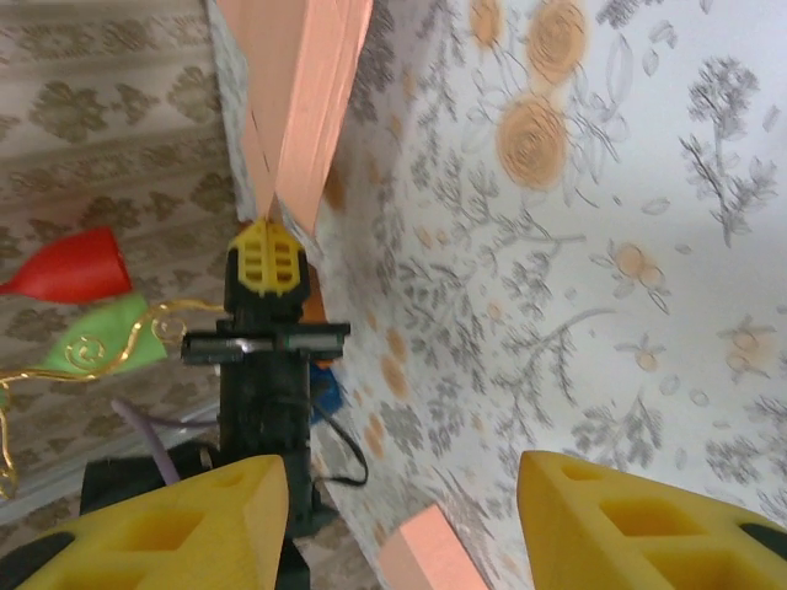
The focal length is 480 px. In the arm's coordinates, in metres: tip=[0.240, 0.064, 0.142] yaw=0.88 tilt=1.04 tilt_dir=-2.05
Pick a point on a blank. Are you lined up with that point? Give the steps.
Blank: at (295, 86)
Spot straight below the gripper: (756, 275)
Offset right in the image ≈ -0.202 m
Offset up in the image ≈ 0.029 m
Image right, in the arm's axes = (cos(yaw), sin(yaw)) = (cos(0.88), sin(0.88)) = (0.637, 0.771)
Image up, in the arm's axes = (-sin(yaw), cos(yaw)) = (-0.771, 0.637)
Move = offset right × image right + offset up × image up = -0.202 × (0.637, 0.771) + 0.029 × (-0.771, 0.637) = (-0.151, -0.137) m
Target = tip + move = (0.240, 0.064) + (-0.151, -0.137) = (0.089, -0.073) m
Length of the move = √((-0.151)² + (-0.137)²) = 0.204 m
Lined up (within 0.02 m)? 0.204 ≥ 0.02, so no
